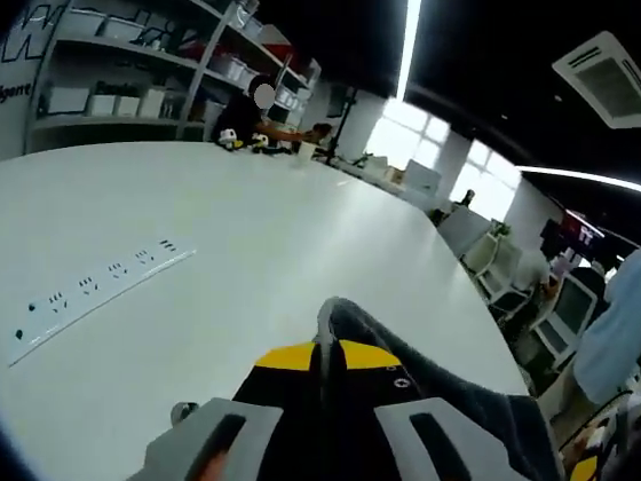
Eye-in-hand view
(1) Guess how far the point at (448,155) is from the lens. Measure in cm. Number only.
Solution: 502.8
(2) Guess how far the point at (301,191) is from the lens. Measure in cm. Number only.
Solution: 76.5
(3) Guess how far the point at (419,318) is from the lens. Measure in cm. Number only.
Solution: 34.5
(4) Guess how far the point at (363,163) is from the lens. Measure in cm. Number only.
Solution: 323.9
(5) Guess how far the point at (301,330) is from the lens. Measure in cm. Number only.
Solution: 24.2
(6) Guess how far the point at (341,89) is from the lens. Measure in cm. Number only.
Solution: 201.0
